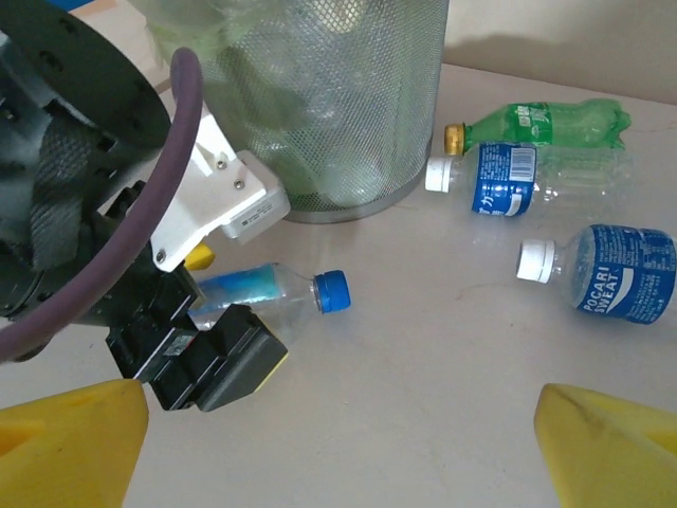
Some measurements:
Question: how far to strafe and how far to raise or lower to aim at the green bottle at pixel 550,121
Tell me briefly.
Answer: 18.9 centimetres right and 1.2 centimetres up should do it.

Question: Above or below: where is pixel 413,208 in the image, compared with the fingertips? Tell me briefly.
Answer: Pixel 413,208 appears above the fingertips in the image.

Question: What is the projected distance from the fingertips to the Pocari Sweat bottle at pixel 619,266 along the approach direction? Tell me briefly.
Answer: About 16.4 centimetres, forward only.

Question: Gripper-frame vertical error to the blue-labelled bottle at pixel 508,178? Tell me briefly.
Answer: Go 2.4 centimetres down.

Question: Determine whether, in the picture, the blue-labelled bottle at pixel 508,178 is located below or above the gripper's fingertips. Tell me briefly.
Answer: The blue-labelled bottle at pixel 508,178 appears above the gripper's fingertips in the picture.

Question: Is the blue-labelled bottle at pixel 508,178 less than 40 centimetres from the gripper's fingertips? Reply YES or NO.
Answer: YES

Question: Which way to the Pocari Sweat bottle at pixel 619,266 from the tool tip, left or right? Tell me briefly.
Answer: I'd say right.

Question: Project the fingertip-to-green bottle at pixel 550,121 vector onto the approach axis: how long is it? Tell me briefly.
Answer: About 32.0 centimetres, forward only.

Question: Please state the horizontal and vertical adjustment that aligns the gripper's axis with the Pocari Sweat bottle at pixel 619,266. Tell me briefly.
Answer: Move the gripper 17.8 centimetres right and 5.3 centimetres down.

